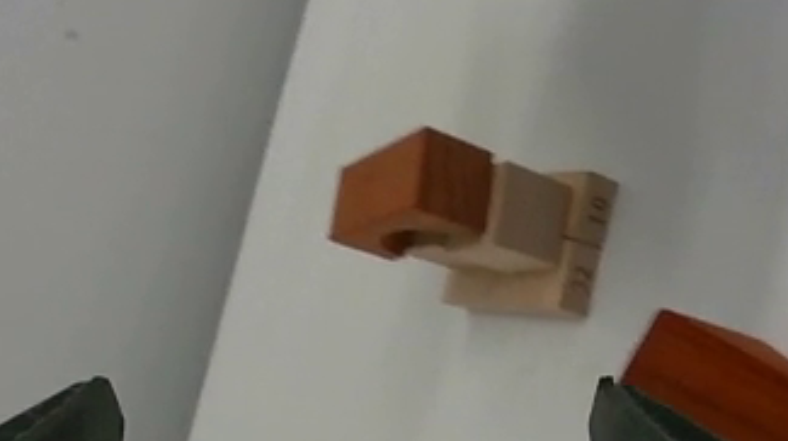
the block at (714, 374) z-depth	24 cm
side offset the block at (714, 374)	right by 9 cm
